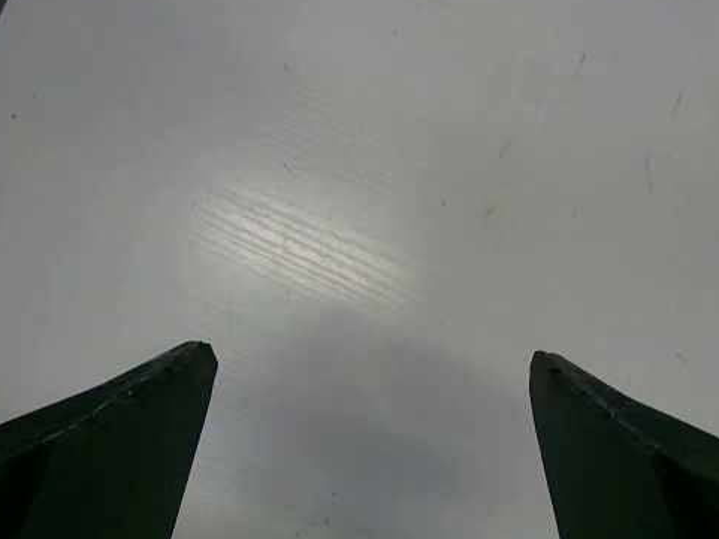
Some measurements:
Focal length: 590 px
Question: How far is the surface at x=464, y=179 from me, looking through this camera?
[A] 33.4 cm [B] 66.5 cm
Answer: [A] 33.4 cm

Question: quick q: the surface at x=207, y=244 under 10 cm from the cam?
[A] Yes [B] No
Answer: [B] No

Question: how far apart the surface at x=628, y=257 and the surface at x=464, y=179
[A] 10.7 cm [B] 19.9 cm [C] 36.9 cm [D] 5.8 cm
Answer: [A] 10.7 cm

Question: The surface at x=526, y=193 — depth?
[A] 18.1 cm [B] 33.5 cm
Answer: [B] 33.5 cm

